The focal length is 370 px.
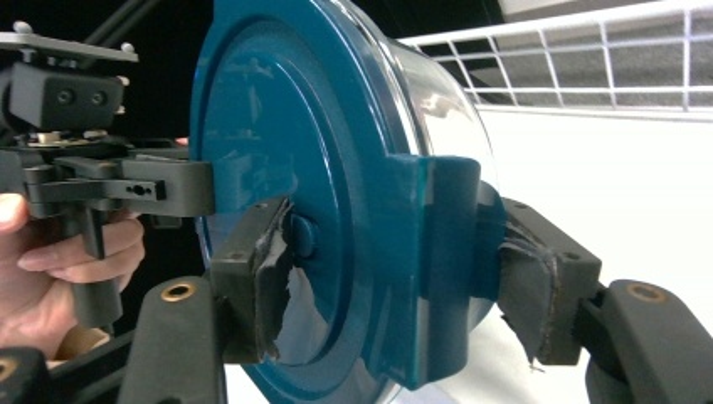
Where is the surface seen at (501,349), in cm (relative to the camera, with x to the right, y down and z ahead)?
(12.7, 12.9, 31.7)

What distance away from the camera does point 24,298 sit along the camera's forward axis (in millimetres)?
215

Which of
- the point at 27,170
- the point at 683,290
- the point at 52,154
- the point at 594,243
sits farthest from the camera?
the point at 594,243

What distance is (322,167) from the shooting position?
8.2 cm

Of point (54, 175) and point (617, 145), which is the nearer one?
point (54, 175)

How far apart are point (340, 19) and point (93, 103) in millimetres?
196

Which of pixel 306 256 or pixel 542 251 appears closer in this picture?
pixel 542 251

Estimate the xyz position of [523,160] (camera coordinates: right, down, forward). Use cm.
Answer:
(18.9, -4.6, 41.0)

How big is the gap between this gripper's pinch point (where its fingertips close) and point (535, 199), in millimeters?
321

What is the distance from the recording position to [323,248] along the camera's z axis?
0.086 metres

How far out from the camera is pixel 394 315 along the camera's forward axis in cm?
7.0

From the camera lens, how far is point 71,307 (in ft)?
0.751

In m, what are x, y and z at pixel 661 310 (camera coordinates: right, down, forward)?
(0.048, 0.017, 0.057)

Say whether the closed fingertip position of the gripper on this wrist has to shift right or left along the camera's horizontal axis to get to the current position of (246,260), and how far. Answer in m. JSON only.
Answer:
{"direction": "left", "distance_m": 0.028}

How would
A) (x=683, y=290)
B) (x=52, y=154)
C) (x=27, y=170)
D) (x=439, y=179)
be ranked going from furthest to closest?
(x=683, y=290), (x=52, y=154), (x=27, y=170), (x=439, y=179)

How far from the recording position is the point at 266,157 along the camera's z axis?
0.109 metres

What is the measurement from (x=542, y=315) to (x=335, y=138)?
53 mm

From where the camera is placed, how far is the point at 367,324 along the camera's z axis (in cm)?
7.8

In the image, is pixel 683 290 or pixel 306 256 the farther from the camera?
pixel 683 290

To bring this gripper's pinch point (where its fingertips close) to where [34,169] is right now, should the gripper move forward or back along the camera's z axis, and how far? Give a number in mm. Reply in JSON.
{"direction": "forward", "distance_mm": 39}

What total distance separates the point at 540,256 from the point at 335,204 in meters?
0.041

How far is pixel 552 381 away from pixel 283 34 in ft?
1.032

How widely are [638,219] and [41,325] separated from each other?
453 mm

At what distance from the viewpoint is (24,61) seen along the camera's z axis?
0.591 feet

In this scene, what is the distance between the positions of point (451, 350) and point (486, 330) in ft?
0.968

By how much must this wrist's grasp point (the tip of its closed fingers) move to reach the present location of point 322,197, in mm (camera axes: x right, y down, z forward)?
(-17, -7, -29)

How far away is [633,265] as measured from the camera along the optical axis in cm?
29.8
